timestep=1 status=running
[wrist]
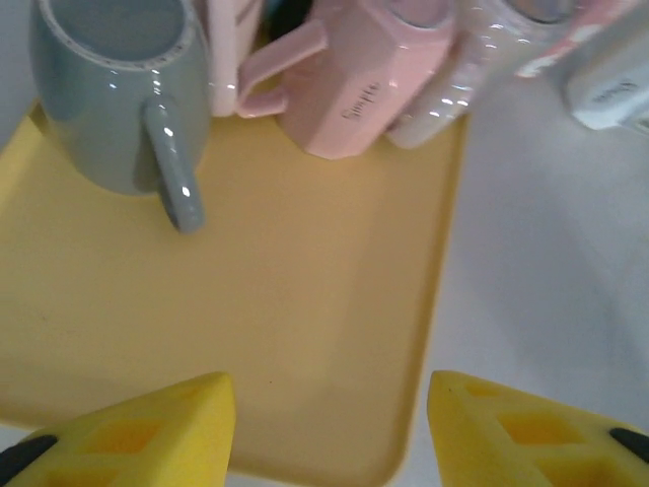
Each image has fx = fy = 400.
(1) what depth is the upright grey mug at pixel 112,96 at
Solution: Approx. 15.4cm
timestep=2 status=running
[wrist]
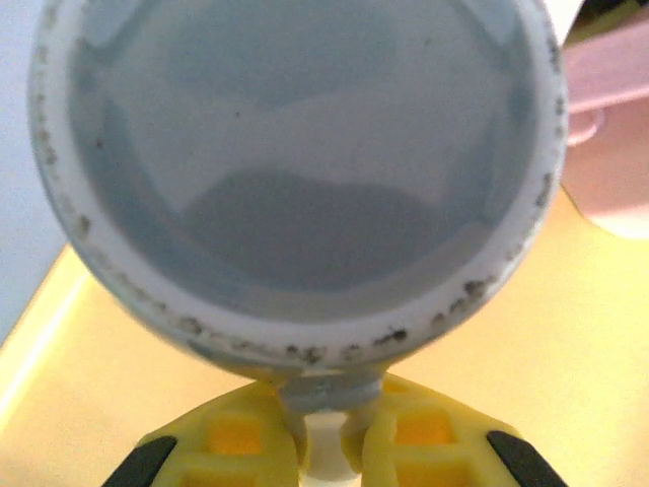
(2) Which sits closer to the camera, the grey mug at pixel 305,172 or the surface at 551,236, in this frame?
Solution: The grey mug at pixel 305,172
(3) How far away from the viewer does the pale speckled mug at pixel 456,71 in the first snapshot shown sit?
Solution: Approx. 21.8cm
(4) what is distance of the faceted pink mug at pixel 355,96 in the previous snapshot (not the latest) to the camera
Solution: Approx. 22.0cm
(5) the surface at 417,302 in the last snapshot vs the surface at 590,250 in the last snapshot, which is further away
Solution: The surface at 590,250 in the last snapshot
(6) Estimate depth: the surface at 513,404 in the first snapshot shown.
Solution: Approx. 7.2cm
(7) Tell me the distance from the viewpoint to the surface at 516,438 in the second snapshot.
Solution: Approx. 6.2cm
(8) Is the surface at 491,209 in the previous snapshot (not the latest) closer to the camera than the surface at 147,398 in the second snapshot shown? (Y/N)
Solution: N
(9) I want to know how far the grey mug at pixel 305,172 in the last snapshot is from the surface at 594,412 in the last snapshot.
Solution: Approx. 16.0cm
